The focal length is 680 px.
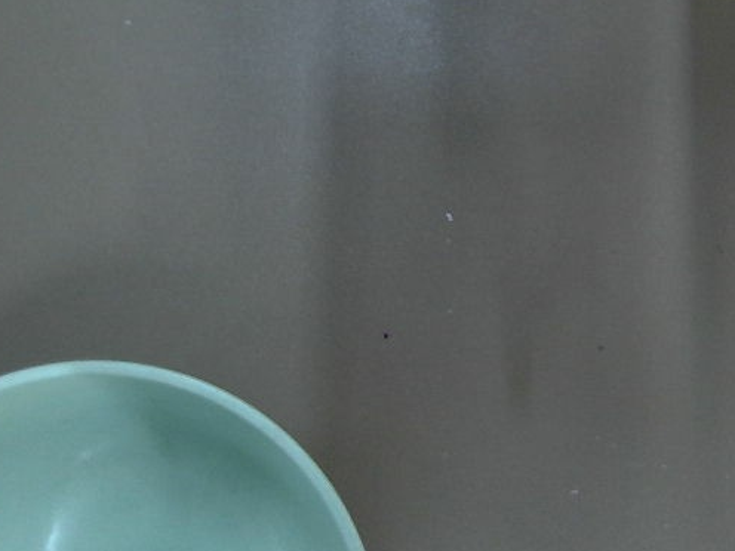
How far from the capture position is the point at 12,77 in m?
0.228

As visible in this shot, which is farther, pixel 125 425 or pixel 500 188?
pixel 500 188

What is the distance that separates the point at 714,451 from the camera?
218 mm

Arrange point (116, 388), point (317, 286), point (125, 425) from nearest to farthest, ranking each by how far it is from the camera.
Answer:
point (116, 388) < point (125, 425) < point (317, 286)

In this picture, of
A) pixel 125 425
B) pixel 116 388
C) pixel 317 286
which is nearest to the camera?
pixel 116 388

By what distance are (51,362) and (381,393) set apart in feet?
0.346

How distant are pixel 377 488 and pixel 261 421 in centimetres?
7.0

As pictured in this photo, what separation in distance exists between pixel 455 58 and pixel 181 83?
0.091 meters

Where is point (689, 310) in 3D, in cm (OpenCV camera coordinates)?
(10.5, 1.1, 22.2)

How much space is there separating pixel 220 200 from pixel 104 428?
7.8 centimetres

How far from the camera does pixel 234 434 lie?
7.10 inches

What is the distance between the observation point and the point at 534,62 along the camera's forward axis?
0.228m

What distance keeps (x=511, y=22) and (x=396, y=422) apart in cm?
13.8

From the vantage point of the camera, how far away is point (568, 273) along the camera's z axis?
223mm

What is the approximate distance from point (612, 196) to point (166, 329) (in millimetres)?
152

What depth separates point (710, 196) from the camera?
22.5cm

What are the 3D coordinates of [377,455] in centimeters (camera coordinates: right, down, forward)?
(0.3, 5.7, 21.8)

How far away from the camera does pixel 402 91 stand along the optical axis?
22.7cm

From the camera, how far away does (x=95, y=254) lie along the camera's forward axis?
22.3 centimetres

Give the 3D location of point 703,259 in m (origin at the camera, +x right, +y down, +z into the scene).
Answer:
(0.110, -0.005, 0.223)

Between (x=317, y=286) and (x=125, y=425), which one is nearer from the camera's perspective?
(x=125, y=425)

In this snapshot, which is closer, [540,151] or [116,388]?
[116,388]

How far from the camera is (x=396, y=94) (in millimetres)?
227
